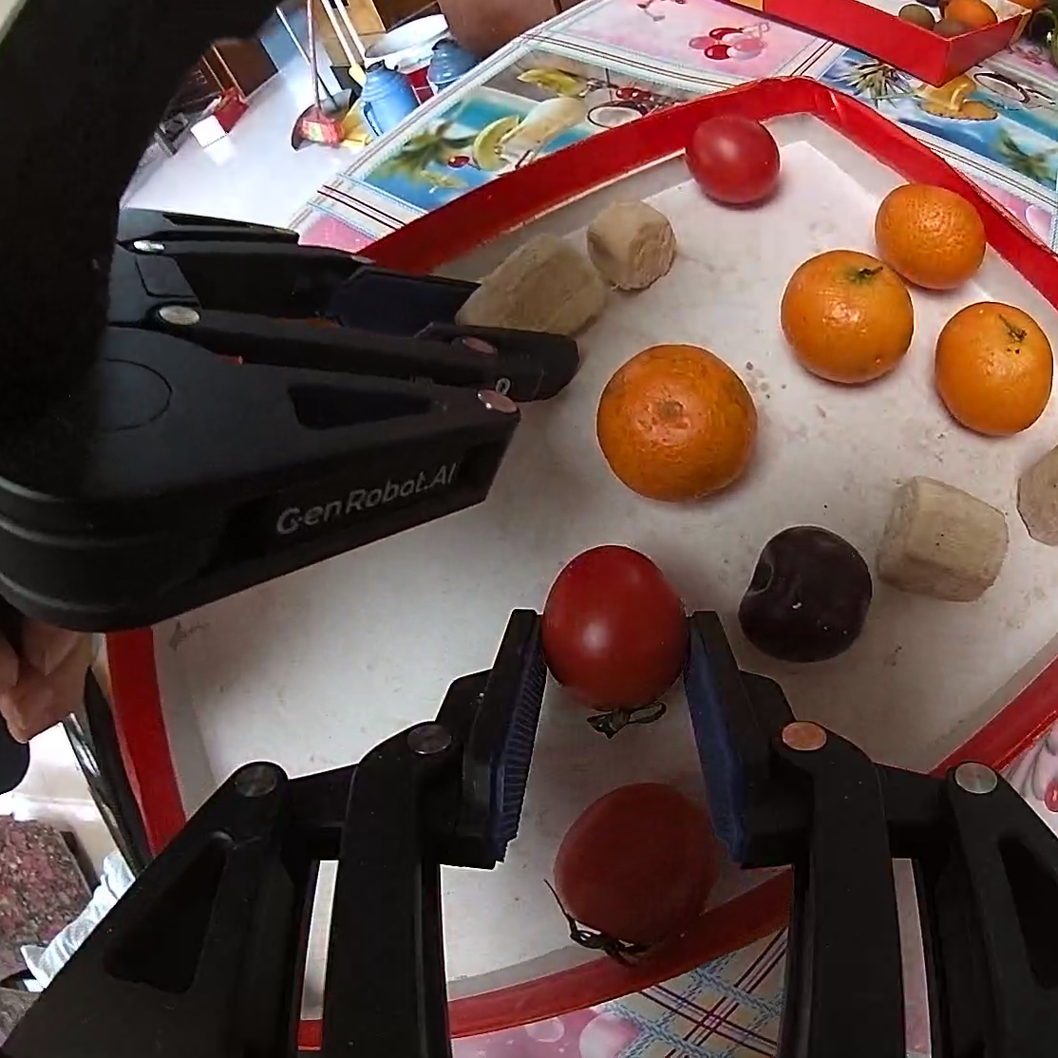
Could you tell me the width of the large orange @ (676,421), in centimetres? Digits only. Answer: 3.6
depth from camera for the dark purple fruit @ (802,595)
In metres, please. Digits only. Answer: 0.109
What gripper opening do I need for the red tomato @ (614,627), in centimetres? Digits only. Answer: 2.8
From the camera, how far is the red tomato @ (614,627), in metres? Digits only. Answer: 0.104
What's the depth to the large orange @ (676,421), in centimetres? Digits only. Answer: 12.1
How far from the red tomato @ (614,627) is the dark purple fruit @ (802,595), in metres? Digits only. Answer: 0.037
